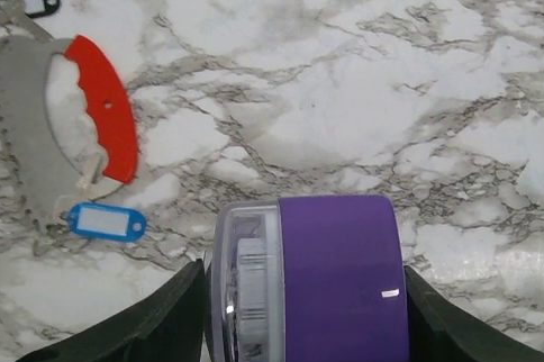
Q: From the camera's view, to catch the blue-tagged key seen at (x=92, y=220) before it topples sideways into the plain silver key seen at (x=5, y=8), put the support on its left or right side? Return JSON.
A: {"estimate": "left"}
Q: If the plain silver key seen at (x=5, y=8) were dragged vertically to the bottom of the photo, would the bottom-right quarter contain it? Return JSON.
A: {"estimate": "no"}
